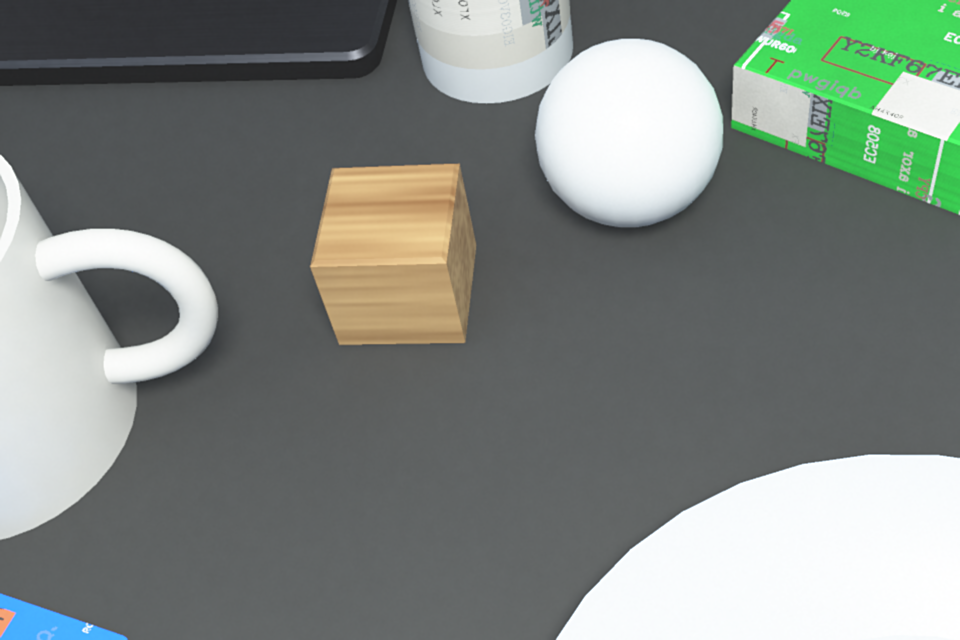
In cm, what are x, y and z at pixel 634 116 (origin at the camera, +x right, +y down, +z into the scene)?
(4.2, -5.6, 33.0)

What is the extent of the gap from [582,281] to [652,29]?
4.63 inches

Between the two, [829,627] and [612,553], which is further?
[612,553]

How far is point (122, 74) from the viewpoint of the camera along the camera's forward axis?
0.44m

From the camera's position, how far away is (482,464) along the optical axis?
1.069ft

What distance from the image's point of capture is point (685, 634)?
0.907 feet

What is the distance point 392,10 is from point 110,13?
0.11 metres

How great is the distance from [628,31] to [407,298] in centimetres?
15.2

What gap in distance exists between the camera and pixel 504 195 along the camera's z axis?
0.39 m

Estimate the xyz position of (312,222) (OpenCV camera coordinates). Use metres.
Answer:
(-0.054, -0.032, 0.391)

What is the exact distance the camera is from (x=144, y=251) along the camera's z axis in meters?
0.30

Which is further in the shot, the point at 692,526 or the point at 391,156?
the point at 391,156

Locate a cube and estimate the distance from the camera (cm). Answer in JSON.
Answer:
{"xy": [396, 254], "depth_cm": 32.6}

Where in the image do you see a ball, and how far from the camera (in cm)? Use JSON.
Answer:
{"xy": [629, 133], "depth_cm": 33.0}

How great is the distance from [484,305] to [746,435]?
8.7cm

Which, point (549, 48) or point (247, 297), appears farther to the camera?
point (549, 48)

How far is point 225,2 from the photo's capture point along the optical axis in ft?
1.48

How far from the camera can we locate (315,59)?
42.7 cm

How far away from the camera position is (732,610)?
0.28 metres
